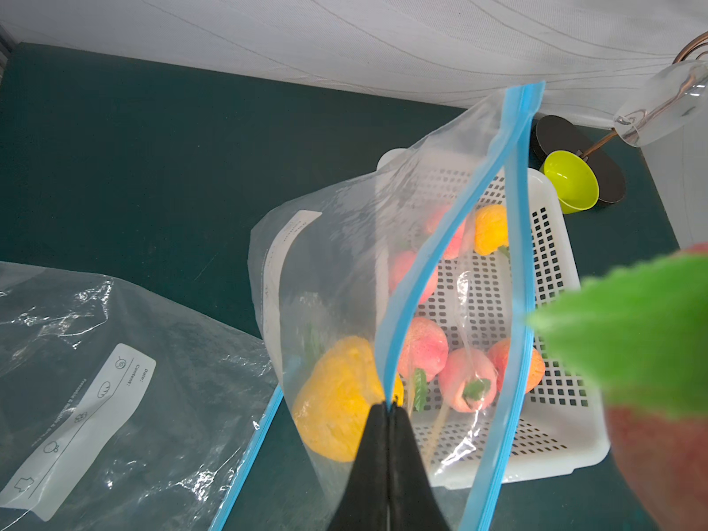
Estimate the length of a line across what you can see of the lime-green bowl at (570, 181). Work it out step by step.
Real size: about 11.3 cm
Edge pixels: (557, 151), (586, 209)
Size in the image = sqrt((586 - 557)^2 + (209 - 151)^2) = 65 px
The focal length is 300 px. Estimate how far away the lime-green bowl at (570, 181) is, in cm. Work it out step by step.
Distance = focal length * real size / size in the image = 300 * 11.3 / 65 = 52.2 cm
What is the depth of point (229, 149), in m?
0.436
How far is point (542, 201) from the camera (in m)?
0.436
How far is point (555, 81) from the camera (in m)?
0.586
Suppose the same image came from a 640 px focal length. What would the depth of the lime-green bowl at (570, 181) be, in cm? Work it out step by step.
Distance = focal length * real size / size in the image = 640 * 11.3 / 65 = 111.3 cm
